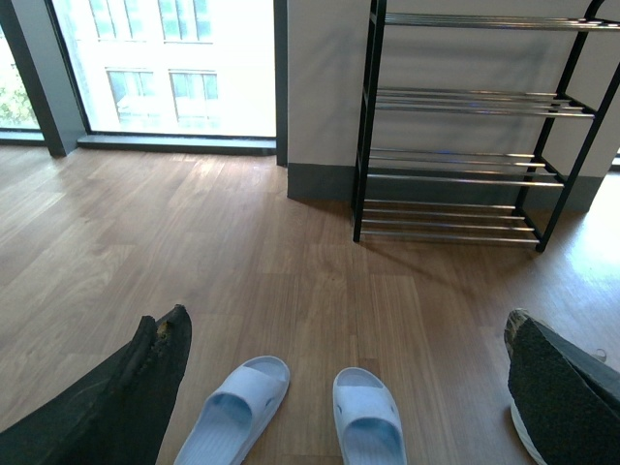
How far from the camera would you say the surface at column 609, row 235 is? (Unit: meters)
roughly 1.038m
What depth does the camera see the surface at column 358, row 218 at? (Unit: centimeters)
roughly 100.3cm
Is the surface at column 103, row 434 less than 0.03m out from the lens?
no
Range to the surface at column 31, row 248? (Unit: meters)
roughly 0.955m
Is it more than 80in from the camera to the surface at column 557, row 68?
no
